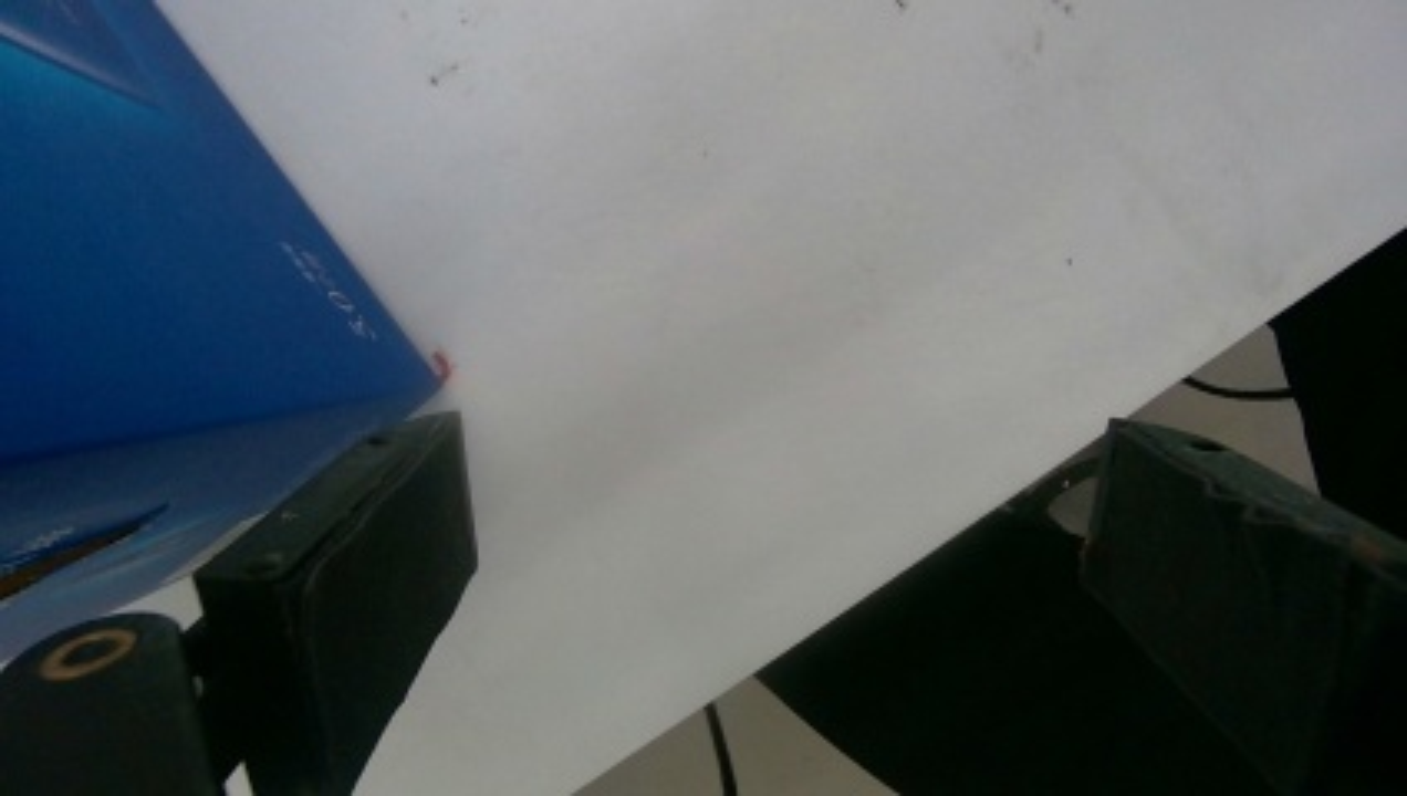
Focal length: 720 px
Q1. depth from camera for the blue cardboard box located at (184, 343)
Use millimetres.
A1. 138

